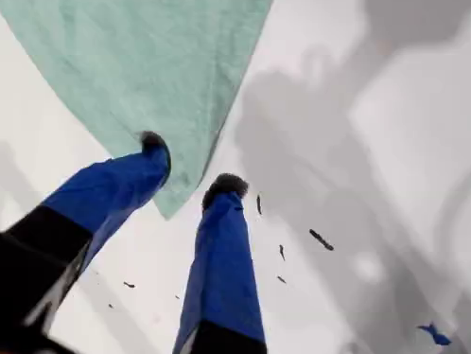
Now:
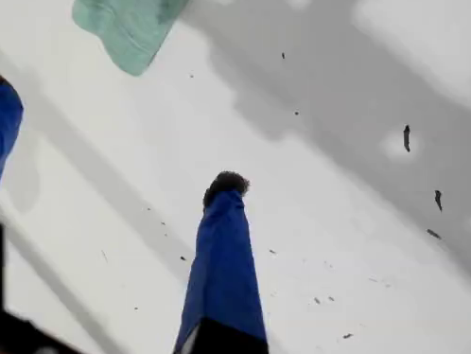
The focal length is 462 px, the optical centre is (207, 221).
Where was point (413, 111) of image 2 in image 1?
[261, 185]
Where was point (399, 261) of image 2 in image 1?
[261, 302]
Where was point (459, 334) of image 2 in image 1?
out of view
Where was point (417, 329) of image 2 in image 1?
out of view
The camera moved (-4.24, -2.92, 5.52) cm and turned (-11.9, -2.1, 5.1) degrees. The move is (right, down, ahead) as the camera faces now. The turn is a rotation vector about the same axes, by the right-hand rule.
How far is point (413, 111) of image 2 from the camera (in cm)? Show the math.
In image 1: (261, 185)
Lens distortion: small
Without the rotation = (261, 185) rotated by (11.9, 2.1, -5.1) degrees = (273, 79)
Disparity in x = 273 − 413 = -140 px
Pixels from centre = 273 − 207 = 66 px
Depth = (focal length × move right − pixels from centre × move ahead) ÷ disparity = (462 × (-4.24) − 66 × 5.52) ÷ (-140) = (-1958.88 − 364.32) ÷ (-140) = -2323.2 ÷ (-140) = 16.6 cm
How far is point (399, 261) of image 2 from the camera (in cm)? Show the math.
In image 1: (261, 302)
Lens distortion: small
Without the rotation = (261, 302) rotated by (11.9, 2.1, -5.1) degrees = (280, 200)
Disparity in x = 280 − 399 = -119 px
Pixels from centre = 280 − 207 = 73 px
Depth = (focal length × move right − pixels from centre × move ahead) ÷ disparity = (462 × (-4.24) − 73 × 5.52) ÷ (-119) = (-1958.88 − 402.96) ÷ (-119) = -2361.84 ÷ (-119) = 19.8 cm
